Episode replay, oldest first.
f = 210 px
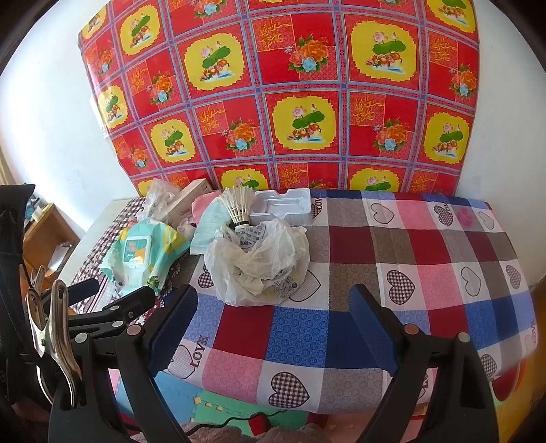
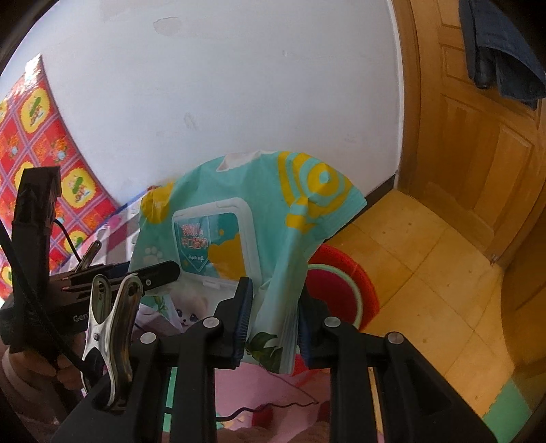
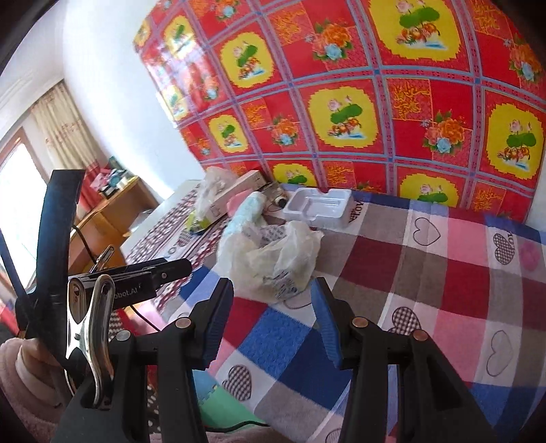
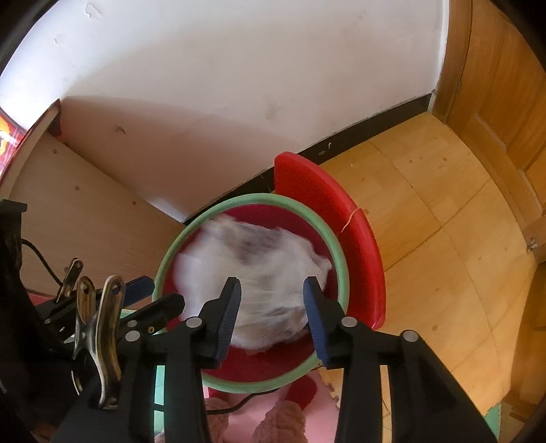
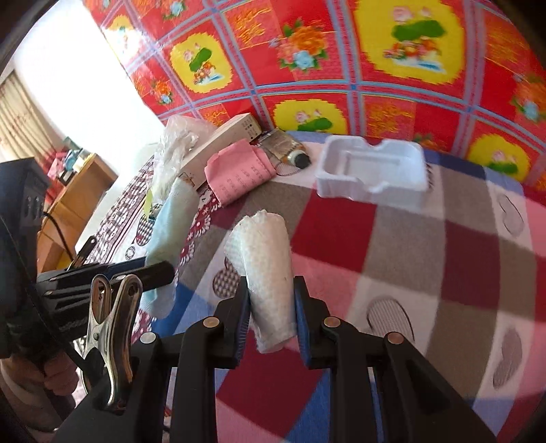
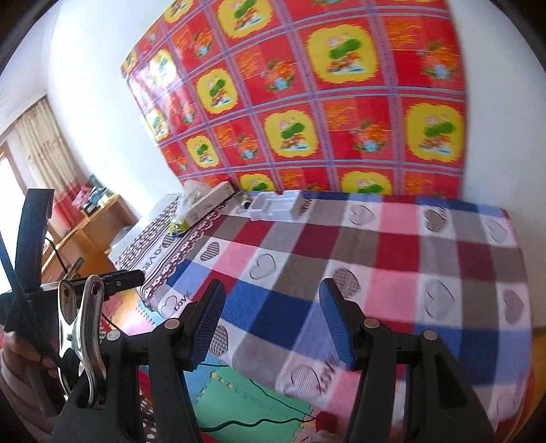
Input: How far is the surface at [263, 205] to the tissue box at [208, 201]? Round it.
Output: around 17 cm
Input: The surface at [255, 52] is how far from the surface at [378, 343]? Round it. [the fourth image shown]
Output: around 55 cm
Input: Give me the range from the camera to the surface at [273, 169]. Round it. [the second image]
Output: around 11 cm
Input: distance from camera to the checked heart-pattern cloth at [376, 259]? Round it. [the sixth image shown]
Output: around 30 cm
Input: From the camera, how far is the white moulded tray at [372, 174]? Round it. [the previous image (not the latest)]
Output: around 21 cm
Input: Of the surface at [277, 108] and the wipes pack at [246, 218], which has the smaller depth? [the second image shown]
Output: the wipes pack at [246, 218]
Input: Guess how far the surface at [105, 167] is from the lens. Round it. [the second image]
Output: around 42 cm
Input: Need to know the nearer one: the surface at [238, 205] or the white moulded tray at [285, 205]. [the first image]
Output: the surface at [238, 205]
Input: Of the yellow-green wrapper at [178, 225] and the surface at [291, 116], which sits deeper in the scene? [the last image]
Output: the yellow-green wrapper at [178, 225]
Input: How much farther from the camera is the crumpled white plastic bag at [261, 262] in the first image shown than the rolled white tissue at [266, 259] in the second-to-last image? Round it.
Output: 18 cm
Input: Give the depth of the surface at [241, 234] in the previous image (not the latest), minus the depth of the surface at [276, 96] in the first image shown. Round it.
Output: -19 cm
